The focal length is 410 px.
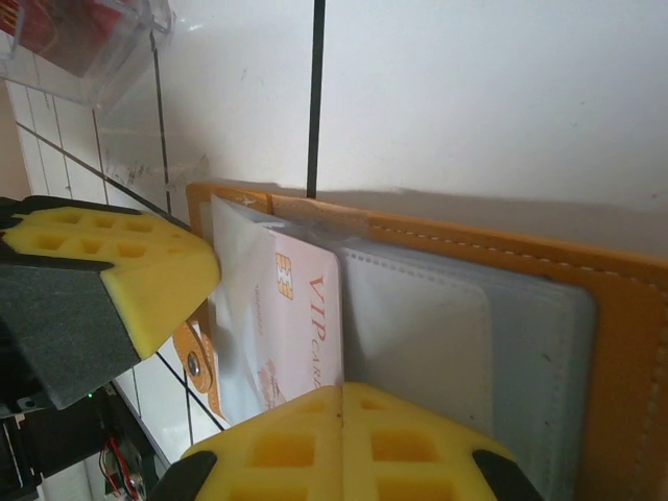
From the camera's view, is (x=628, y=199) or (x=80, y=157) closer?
(x=628, y=199)

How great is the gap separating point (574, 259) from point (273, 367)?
0.282ft

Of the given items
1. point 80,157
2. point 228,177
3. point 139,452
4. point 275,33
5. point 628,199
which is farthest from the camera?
point 139,452

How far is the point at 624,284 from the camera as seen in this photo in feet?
0.197

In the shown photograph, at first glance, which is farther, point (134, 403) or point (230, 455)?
point (134, 403)

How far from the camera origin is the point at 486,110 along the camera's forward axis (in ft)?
0.242

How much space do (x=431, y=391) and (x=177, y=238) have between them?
0.106 meters

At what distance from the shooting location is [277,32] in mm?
110

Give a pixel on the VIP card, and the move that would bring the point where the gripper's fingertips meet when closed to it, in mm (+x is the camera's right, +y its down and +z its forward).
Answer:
(305,313), offset (-9, -20, 8)

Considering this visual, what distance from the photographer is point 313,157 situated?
0.361ft

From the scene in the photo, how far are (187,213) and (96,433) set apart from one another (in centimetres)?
30.0

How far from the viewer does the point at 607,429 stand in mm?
65

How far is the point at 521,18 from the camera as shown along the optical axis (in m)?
0.066

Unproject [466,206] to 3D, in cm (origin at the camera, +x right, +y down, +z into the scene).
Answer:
(2.6, -1.0, 8.1)

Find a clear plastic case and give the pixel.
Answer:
(78, 47)

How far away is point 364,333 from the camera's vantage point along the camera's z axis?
93 millimetres

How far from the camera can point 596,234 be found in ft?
0.214

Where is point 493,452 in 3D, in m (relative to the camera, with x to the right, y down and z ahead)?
(0.024, 0.030, 0.062)
